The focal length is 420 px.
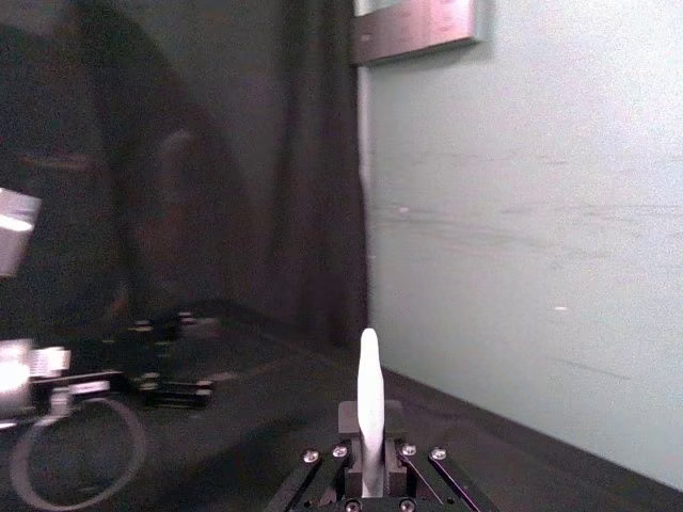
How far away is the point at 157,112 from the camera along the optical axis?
0.76m

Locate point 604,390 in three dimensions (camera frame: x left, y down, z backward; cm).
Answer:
(-43.3, 22.0, -68.4)

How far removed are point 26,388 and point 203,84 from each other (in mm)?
642

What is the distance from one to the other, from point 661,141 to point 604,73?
0.13 m

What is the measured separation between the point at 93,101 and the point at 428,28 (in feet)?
1.94

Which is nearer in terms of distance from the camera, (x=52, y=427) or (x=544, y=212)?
(x=52, y=427)

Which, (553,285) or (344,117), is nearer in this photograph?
(553,285)

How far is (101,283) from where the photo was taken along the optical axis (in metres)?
0.77

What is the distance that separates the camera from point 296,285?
965mm

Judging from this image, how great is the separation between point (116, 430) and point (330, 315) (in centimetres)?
57.9

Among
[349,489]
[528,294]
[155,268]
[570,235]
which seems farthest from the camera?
[155,268]

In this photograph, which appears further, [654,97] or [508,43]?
[508,43]

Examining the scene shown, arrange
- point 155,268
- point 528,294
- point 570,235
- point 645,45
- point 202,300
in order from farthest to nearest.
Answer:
point 202,300 > point 155,268 > point 528,294 > point 570,235 > point 645,45

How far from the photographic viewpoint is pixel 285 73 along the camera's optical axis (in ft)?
2.81

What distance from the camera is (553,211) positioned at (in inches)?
27.30

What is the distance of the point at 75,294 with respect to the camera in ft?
2.44

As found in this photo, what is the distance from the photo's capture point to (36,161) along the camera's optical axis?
0.67 metres

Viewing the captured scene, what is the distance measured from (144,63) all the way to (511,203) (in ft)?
2.26

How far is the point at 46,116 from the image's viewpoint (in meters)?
0.66

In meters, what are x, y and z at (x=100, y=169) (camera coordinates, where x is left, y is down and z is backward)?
(0.418, -0.154, -0.727)

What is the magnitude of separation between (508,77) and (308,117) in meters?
0.40

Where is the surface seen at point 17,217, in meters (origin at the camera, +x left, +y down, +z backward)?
(0.199, -0.025, -0.256)

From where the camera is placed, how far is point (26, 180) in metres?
0.67
